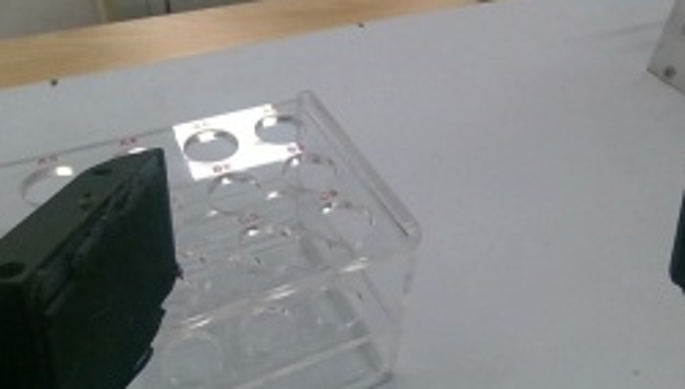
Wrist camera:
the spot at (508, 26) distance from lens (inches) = 16.7
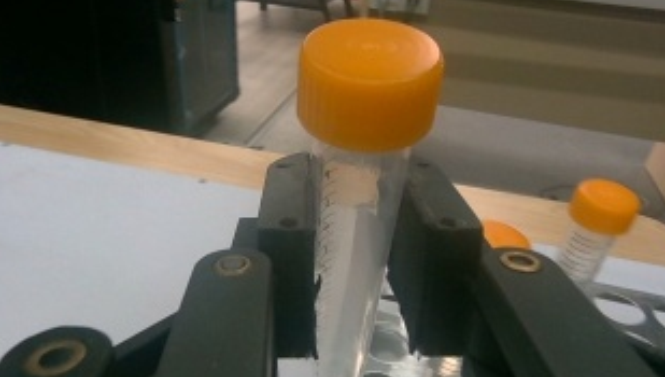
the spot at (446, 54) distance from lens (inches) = 55.3
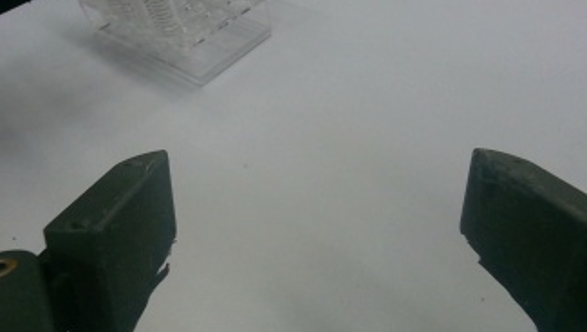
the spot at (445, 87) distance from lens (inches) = 10.3
